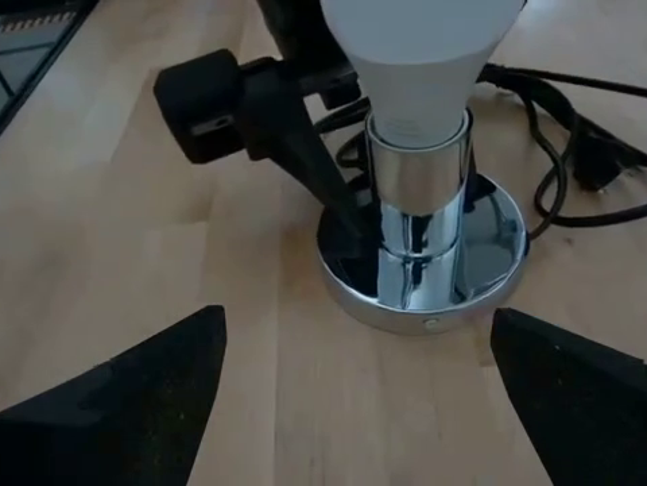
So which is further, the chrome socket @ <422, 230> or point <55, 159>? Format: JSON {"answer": "point <55, 159>"}
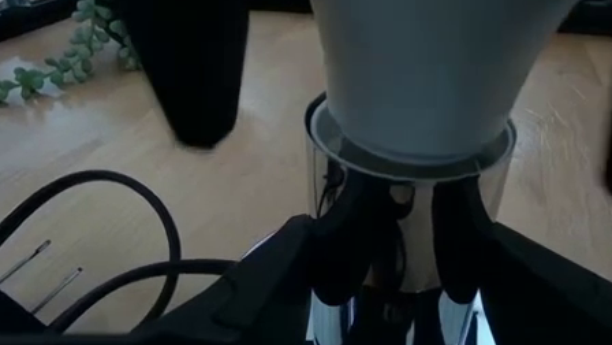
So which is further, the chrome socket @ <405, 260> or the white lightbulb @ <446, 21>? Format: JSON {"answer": "chrome socket"}
